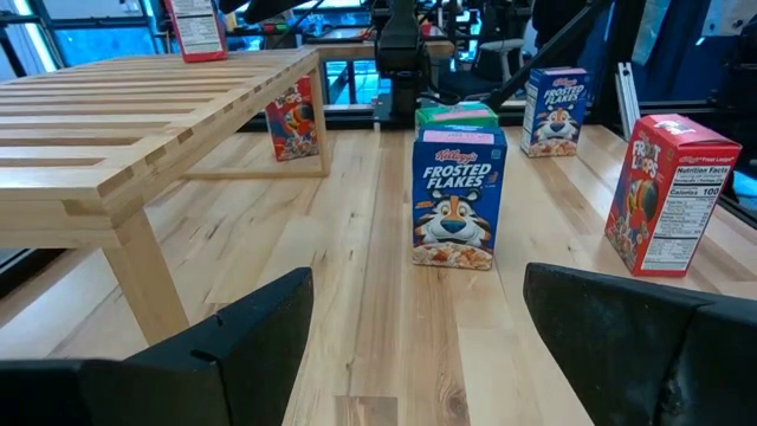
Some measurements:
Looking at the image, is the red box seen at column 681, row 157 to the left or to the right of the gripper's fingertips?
right

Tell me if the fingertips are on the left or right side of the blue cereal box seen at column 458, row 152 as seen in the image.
left

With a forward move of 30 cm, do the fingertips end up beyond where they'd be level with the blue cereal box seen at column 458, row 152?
Yes.

